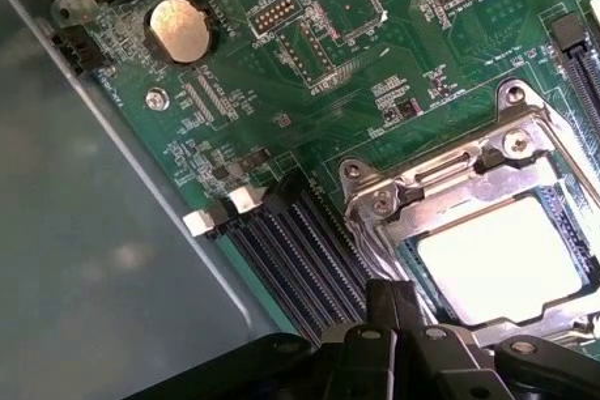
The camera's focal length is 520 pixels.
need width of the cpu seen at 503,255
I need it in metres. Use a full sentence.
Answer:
The cpu seen at 503,255 is approximately 0.042 meters in width.
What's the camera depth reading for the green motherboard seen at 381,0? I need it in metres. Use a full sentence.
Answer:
From the viewpoint of this photo, the green motherboard seen at 381,0 is 0.149 meters away.
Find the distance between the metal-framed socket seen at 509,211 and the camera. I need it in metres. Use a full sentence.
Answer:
The distance between the camera and the metal-framed socket seen at 509,211 comes out to 0.157 meters.
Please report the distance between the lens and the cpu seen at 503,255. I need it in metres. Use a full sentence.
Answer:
Seen from the camera, the cpu seen at 503,255 lies at a depth of 0.163 meters.
